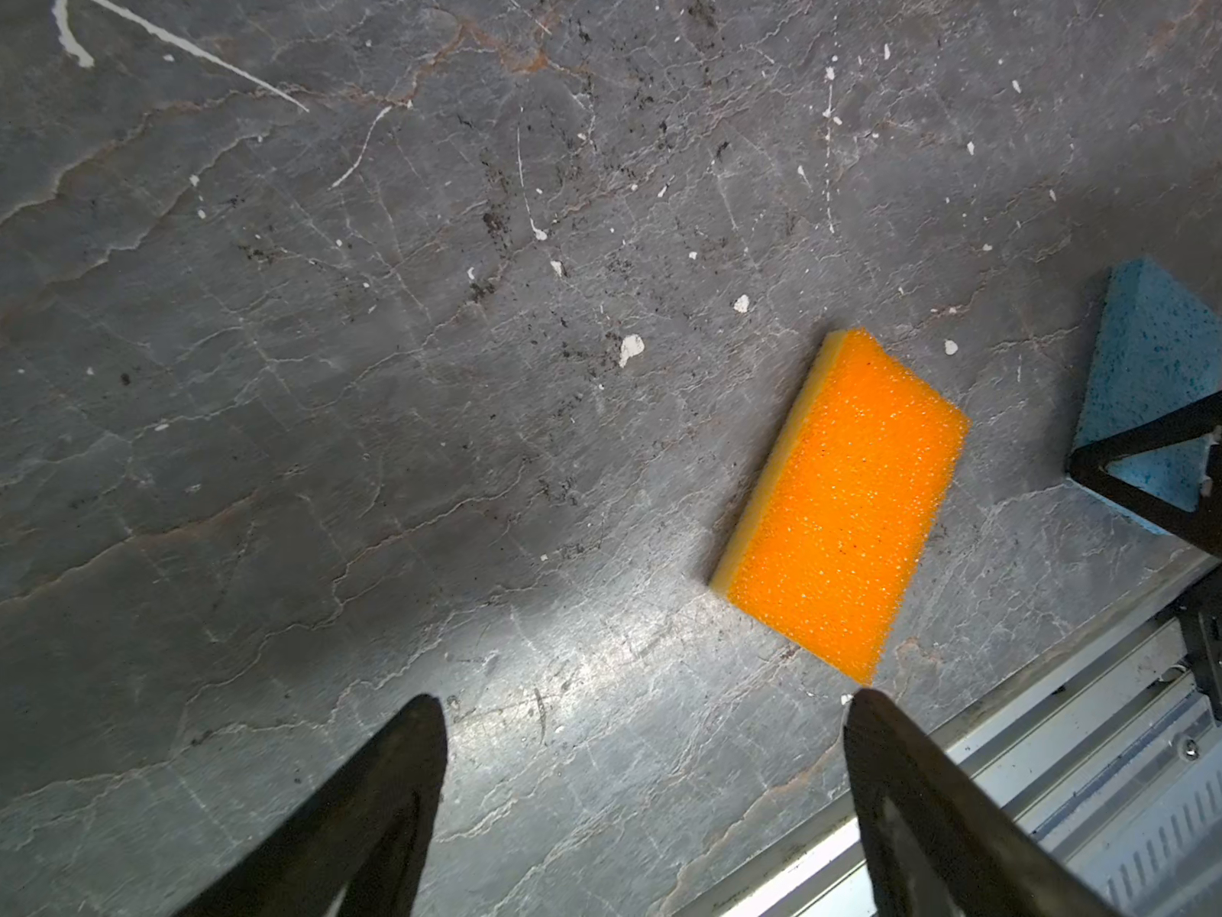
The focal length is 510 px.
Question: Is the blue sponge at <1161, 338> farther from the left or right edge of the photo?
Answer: left

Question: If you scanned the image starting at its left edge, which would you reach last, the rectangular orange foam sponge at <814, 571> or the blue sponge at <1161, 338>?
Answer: the blue sponge

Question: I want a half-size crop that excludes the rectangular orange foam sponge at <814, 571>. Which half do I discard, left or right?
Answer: right

